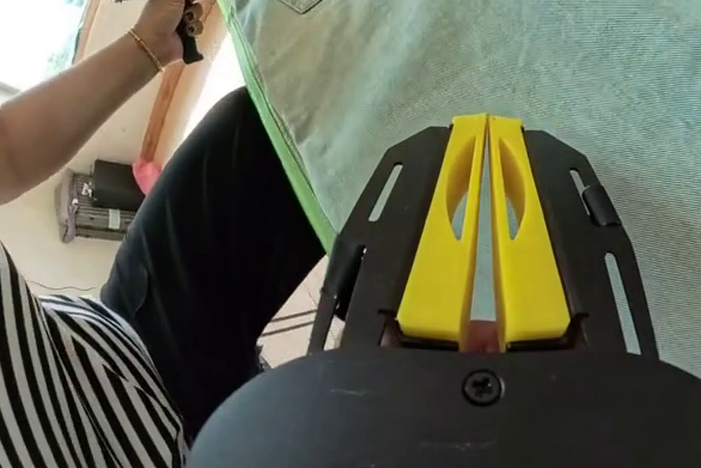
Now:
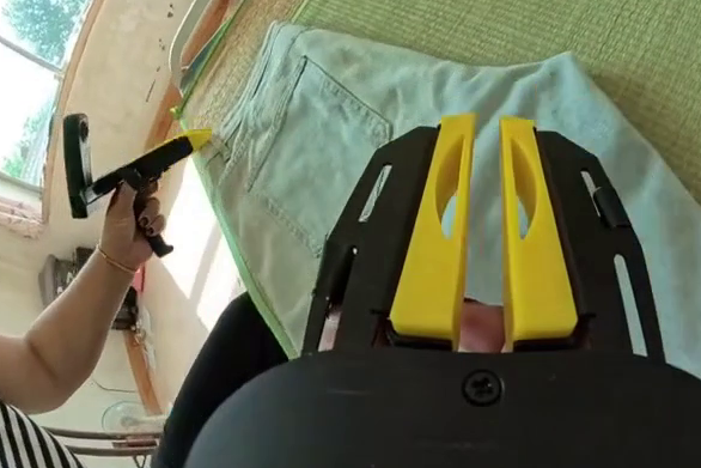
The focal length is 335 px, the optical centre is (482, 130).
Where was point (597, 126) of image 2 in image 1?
out of view
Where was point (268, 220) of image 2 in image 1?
[272, 1]
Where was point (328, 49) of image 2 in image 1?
out of view
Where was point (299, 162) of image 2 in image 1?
out of view
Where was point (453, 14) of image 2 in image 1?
out of view
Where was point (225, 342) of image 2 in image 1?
[205, 122]
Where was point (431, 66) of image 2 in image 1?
out of view
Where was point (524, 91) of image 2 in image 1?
out of view
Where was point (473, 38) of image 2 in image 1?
out of view
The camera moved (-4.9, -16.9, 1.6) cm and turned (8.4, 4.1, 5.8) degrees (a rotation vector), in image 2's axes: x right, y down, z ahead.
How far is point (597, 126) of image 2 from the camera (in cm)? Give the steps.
Match in image 1: out of view, so can't triangulate
Estimated depth: about 20.3 cm
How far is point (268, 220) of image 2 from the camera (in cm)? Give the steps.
Match in image 1: (272, 1)
Lens distortion: too large to triangulate
Estimated depth: about 30.6 cm
